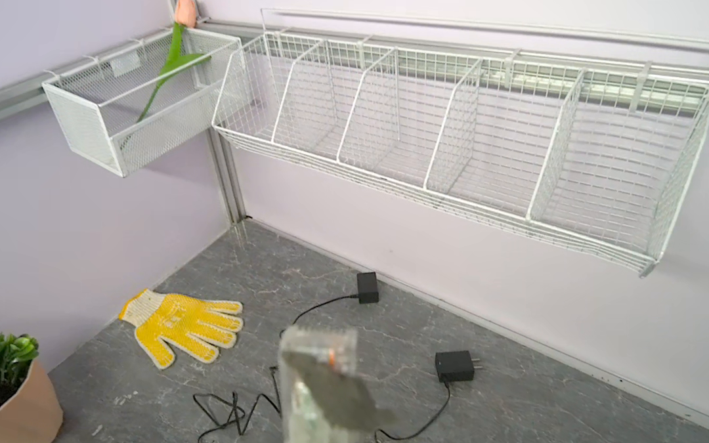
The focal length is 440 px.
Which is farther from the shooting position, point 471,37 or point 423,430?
point 423,430

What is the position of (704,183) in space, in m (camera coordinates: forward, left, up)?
(0.506, -0.368, 0.035)

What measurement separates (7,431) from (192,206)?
1.660ft

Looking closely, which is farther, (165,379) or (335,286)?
(335,286)

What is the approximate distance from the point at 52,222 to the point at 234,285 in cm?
32.3

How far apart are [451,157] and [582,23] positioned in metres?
0.210

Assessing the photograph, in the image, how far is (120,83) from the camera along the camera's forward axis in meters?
0.698

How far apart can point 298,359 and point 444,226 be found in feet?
2.219

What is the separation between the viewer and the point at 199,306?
2.564 ft

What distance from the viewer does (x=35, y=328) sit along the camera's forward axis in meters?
0.706

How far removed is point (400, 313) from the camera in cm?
75.9

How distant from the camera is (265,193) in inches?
36.93

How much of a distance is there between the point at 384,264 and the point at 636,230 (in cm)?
39.3

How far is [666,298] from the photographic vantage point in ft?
1.920

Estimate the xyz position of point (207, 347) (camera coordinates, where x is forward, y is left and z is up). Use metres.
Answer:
(0.711, 0.247, -0.199)

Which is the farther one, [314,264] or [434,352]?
[314,264]

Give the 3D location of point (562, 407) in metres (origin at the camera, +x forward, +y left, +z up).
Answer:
(0.618, -0.282, -0.242)

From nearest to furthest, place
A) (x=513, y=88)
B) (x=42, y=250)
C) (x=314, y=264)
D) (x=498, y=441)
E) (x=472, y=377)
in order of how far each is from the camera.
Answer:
(x=513, y=88) < (x=498, y=441) < (x=472, y=377) < (x=42, y=250) < (x=314, y=264)

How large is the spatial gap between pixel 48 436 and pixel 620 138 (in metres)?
0.822

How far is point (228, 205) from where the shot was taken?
3.267ft

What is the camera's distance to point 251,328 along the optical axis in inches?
29.25

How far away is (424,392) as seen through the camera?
640 millimetres

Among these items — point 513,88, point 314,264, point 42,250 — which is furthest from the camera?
point 314,264
